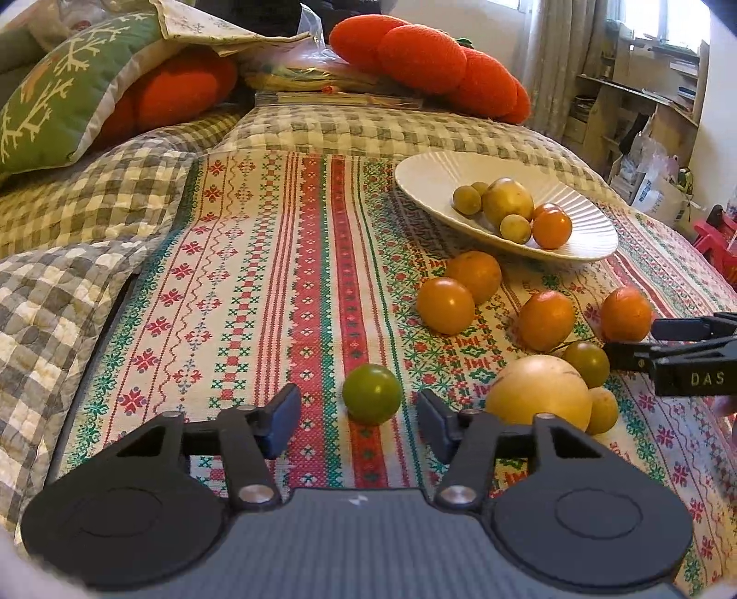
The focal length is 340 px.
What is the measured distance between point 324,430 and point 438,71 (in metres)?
0.48

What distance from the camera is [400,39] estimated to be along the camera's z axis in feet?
1.20

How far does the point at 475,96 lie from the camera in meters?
0.42

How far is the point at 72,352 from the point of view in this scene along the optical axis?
0.479 feet

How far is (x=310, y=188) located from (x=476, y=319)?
8.46 inches

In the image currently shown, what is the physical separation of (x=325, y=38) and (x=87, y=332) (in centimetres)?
70.4

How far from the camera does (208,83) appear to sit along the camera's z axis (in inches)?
15.49

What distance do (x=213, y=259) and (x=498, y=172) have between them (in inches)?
12.20

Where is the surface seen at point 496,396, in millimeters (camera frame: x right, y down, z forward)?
(62, 36, 143)

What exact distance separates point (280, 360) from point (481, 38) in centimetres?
245.7

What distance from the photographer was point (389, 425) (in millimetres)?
159

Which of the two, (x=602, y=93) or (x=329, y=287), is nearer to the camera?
(x=329, y=287)

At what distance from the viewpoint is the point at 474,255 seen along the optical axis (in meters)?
0.22

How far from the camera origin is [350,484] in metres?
0.14

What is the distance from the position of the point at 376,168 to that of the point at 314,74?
300 mm

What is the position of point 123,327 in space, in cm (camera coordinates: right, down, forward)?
(-15.9, 0.9, 19.3)

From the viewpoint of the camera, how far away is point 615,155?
164.4 cm

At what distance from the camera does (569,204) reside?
0.30m

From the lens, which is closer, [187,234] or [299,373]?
[299,373]

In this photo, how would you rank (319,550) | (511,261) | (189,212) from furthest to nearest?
(189,212) > (511,261) > (319,550)

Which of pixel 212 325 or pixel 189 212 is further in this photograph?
pixel 189 212

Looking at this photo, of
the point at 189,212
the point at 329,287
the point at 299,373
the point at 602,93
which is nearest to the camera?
the point at 299,373

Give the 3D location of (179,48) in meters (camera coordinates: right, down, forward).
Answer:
(-0.259, -0.387, 0.333)
